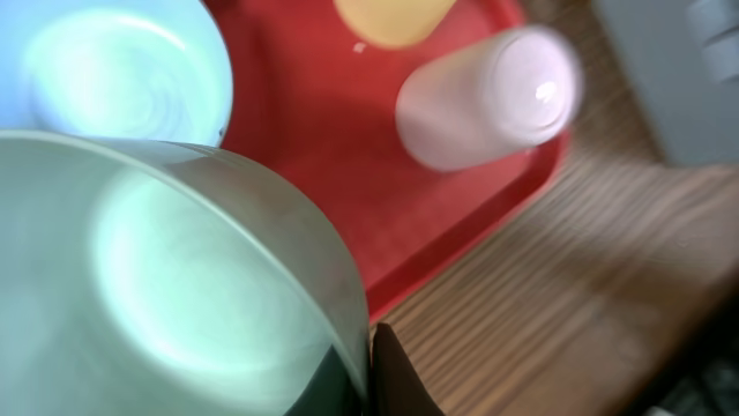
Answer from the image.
(1) How far away from the viewer does point [545, 340] sit? A rough figure will do.
Solution: 29 centimeters
(2) Depth to point [183, 355], please. A rough figure will do.
Solution: 13 centimeters
(3) More than 5.5 centimeters between the camera and point [344, 297]? True or false?
Solution: true
(4) distance camera point [438, 164]
A rough figure will do.
Solution: 24 centimeters
(5) What's the camera depth reading for point [583, 158]? A rough figure will do.
Solution: 29 centimeters
(6) Distance of point [471, 188] from the lens? A rough figure will do.
Solution: 27 centimeters
